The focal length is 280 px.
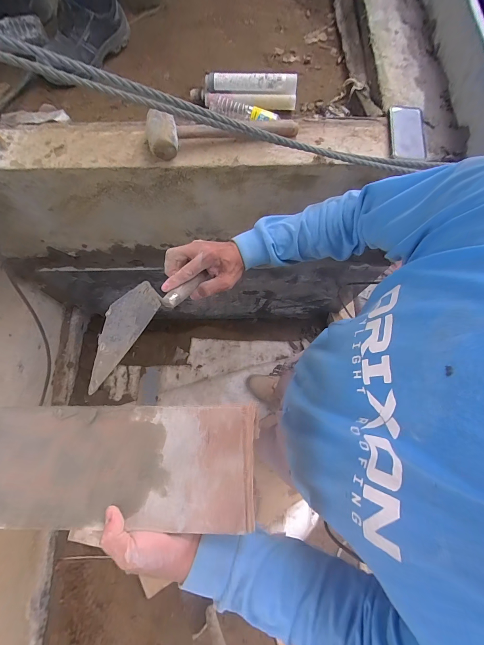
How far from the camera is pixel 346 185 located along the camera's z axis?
0.750 meters

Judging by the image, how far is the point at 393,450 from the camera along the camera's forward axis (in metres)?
0.222

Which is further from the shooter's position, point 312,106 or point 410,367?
point 312,106

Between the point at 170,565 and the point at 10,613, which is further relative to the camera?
the point at 10,613

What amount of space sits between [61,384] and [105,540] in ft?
4.263

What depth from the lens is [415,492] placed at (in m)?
0.201

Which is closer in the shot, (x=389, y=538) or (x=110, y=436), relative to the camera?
(x=389, y=538)

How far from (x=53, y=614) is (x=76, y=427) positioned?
4.969 feet

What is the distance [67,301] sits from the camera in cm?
141.7

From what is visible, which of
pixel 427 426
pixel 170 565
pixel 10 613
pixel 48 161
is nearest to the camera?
pixel 427 426

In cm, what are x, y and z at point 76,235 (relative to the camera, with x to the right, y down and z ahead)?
(-52.9, -27.7, 90.6)

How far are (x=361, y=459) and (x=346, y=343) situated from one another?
12.0cm

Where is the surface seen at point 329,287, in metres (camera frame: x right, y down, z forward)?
(0.389, -0.155, 1.256)

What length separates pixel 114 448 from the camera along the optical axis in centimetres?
31.3

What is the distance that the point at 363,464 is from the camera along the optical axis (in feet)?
0.824

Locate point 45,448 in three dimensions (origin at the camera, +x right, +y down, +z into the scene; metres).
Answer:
(-0.224, 0.144, 0.322)

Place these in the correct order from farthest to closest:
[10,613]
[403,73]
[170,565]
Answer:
1. [10,613]
2. [403,73]
3. [170,565]

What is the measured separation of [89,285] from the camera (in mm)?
1118

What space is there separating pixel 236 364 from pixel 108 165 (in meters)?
1.058

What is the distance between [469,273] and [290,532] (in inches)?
56.03

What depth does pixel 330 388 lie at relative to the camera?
0.332 meters

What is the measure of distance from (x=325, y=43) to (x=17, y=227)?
1.158 meters

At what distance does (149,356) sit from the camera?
1444 mm
